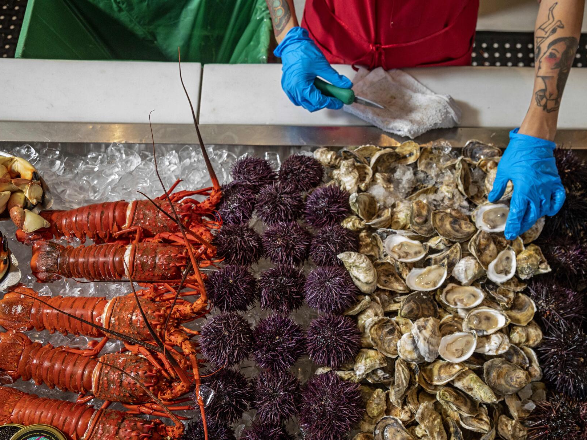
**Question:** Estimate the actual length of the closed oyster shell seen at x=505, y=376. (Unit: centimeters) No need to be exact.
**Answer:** 8 cm.

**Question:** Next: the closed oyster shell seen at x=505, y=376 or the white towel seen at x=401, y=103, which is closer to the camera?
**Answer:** The closed oyster shell.

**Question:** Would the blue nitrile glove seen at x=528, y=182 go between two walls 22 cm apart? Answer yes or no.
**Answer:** Yes.

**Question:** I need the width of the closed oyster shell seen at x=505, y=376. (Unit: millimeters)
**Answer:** 53 mm.

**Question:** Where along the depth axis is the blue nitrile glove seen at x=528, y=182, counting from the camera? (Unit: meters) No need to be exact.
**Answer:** 0.95 m.

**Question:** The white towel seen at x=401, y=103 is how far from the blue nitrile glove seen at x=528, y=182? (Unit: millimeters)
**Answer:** 360 mm.

